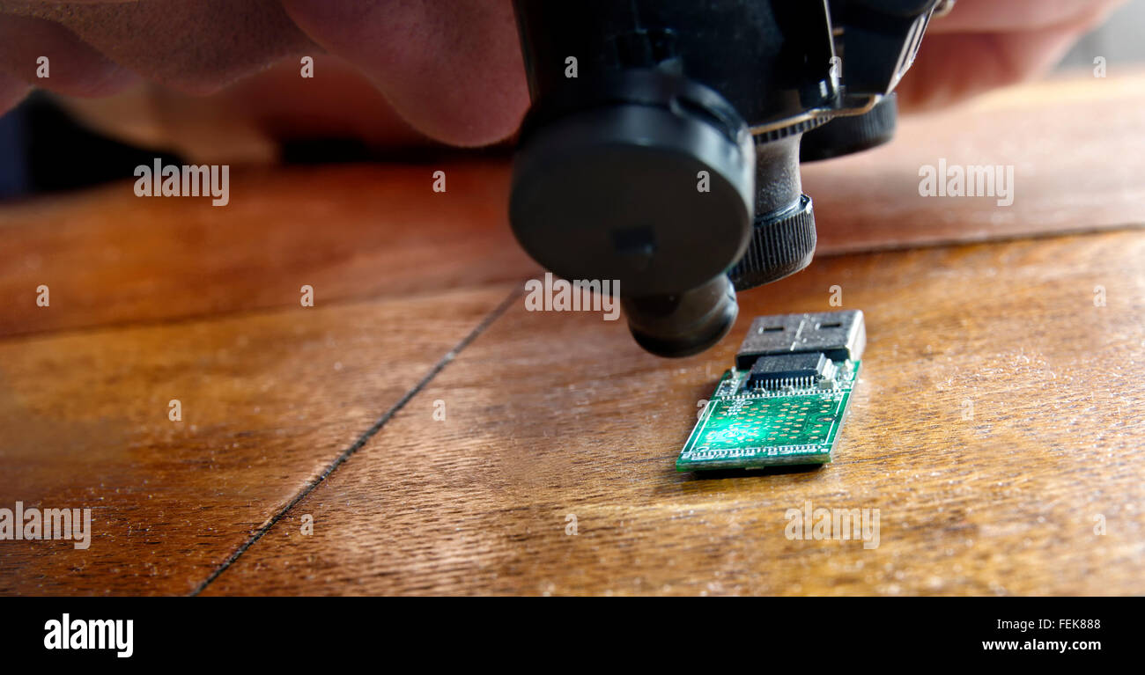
The nearer to the camera, of the black microchip and the point at (x=796, y=105), is the point at (x=796, y=105).
The range from the camera to the electronic component is 17.7cm.
Comparing the point at (x=203, y=5) and the point at (x=277, y=569), the more distant object is the point at (x=203, y=5).
The Euclidean distance from the point at (x=2, y=577) to the ridged focus ring at (x=777, y=247) measures 8.3cm.
The camera sees the ridged focus ring at a depth of 15.8cm.
The point at (x=2, y=577) has a depth from the camera of 16.6cm.
Between the black microchip at (x=786, y=367) and the electronic component at (x=781, y=395), the distance is 0.5cm.
